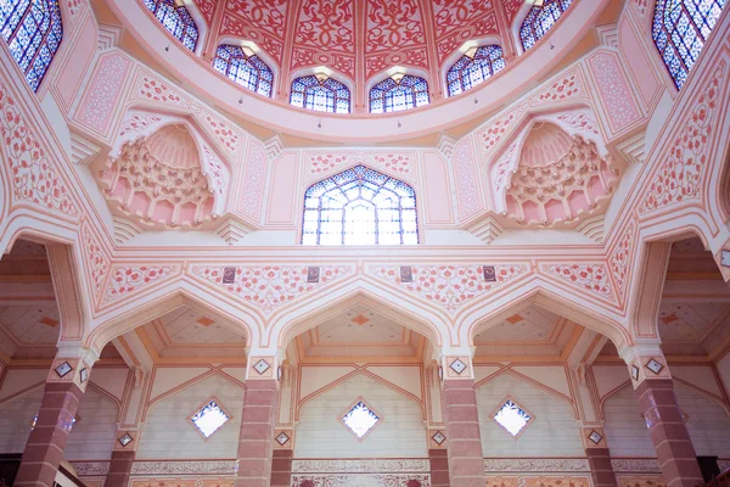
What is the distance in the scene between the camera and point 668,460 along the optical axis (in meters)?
8.58

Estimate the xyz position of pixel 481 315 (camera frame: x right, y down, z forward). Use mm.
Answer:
(2082, 1297, 10430)

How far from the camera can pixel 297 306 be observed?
416 inches

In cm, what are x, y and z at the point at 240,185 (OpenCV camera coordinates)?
(-260, -120, 1213)

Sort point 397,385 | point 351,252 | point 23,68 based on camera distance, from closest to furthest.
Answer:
point 23,68
point 351,252
point 397,385

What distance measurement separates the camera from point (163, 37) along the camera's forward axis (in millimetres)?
12188

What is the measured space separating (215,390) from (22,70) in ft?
26.2

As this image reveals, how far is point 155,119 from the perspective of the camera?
1153 cm

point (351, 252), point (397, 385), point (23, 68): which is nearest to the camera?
point (23, 68)

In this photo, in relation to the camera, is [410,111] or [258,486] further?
[410,111]

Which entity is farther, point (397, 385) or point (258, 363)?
point (397, 385)

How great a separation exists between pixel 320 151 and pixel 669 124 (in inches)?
292

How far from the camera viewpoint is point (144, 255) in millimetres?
11180

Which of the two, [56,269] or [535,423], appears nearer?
[56,269]

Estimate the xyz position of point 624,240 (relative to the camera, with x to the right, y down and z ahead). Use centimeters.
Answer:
(456, -5, 1021)

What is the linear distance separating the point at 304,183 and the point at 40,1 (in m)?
5.87

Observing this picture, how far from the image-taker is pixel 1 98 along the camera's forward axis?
7.58 meters

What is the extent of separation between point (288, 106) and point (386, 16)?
13.7 ft

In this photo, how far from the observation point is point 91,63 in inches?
408

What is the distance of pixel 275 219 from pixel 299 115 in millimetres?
3116

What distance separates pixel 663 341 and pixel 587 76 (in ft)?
21.5

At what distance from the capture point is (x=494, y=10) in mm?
14695

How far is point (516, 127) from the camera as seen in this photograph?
39.9 feet
